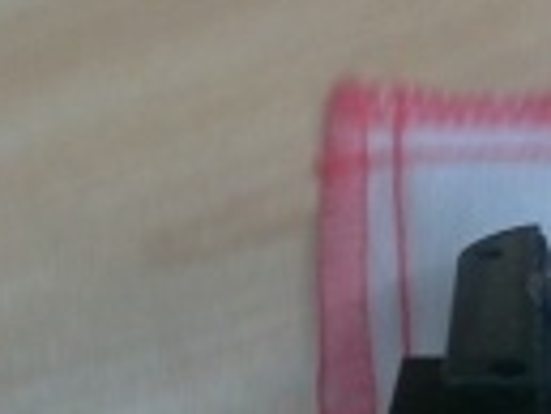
distance from camera to point (x=83, y=228) ... 0.14 metres.
range to point (x=403, y=27) ... 0.15 metres.
camera-to-point (x=40, y=215) distance ... 0.14 metres.
point (x=309, y=411) observed depth ... 0.12 metres.
depth at point (x=356, y=292) ... 0.12 metres.
